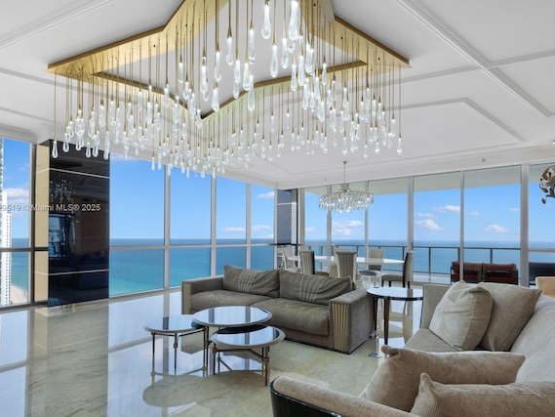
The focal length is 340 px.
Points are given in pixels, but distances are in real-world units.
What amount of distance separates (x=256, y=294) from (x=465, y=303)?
2660mm

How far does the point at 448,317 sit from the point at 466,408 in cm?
181

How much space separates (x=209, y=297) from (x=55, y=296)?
114 inches

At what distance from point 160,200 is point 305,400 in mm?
6948

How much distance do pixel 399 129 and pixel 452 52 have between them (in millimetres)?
1858

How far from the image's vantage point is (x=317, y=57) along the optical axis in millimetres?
3172

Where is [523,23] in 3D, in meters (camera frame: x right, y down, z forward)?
(1.84, -1.38, 2.48)

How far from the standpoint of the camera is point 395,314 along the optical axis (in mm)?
5088

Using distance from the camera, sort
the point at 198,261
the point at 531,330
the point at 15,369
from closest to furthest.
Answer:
the point at 531,330, the point at 15,369, the point at 198,261

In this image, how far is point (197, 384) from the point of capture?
2.76 m

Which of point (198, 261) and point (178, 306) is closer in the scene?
point (178, 306)

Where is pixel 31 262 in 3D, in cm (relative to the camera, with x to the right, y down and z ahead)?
(-409, 89, 577)

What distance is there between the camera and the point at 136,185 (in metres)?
9.47

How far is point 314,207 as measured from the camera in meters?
10.5

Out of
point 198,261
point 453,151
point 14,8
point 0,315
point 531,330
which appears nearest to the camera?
point 531,330

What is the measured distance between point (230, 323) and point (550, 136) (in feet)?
19.4

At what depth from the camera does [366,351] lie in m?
3.47

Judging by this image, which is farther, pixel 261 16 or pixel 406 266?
pixel 406 266

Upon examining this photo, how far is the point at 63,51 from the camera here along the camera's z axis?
303cm

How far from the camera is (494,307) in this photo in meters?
2.33

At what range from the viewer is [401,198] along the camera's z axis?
8.40 m

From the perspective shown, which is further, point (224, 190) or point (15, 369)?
point (224, 190)

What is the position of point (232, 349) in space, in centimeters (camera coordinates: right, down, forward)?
(-35, 111, 269)
